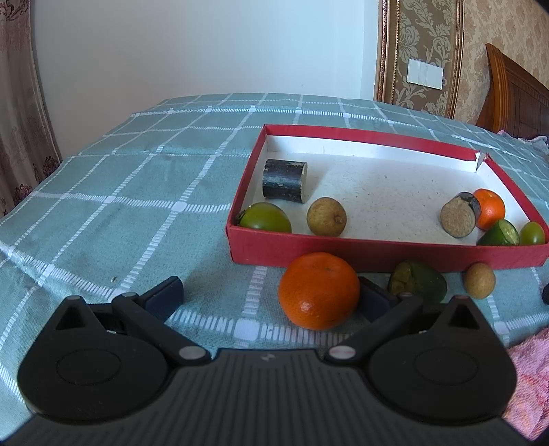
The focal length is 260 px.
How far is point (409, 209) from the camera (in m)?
0.209
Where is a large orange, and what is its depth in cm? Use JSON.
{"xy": [319, 288], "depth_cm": 11.6}
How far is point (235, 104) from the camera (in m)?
0.504
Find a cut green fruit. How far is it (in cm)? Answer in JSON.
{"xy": [416, 278], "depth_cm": 12.1}
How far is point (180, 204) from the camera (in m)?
0.223
